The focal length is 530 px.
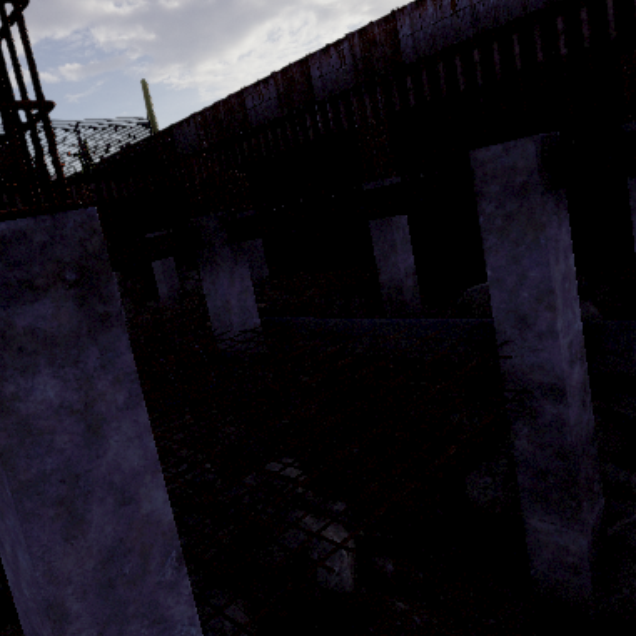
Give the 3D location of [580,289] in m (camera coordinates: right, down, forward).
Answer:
(6.35, -0.74, 14.55)

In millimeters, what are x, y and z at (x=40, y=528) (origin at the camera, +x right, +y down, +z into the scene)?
(-1051, 795, 1902)

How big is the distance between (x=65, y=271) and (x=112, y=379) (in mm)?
485

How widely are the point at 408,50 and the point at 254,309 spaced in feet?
43.8

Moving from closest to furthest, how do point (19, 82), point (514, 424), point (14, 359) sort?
point (14, 359), point (19, 82), point (514, 424)

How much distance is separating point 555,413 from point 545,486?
0.88 metres

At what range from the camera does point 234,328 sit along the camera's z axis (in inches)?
352

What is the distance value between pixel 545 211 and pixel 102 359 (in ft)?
15.0

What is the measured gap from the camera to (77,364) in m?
2.00

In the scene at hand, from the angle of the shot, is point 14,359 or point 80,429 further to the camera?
point 80,429

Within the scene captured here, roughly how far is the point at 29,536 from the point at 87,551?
0.26m

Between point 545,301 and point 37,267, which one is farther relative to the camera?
point 545,301

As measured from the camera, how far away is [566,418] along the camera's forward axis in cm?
580

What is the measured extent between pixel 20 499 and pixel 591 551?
6.05 m

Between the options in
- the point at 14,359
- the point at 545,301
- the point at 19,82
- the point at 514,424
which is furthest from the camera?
the point at 514,424

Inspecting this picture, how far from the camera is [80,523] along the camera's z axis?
202 centimetres

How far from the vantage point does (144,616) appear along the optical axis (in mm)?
2236

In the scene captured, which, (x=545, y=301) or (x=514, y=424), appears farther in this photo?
(x=514, y=424)

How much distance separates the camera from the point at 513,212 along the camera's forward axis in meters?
5.52

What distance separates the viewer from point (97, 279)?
6.76ft

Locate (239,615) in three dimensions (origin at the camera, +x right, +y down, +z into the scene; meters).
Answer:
(-0.86, 3.08, 5.59)

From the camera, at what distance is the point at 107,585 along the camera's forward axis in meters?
2.11

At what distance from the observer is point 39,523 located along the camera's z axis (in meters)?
1.90
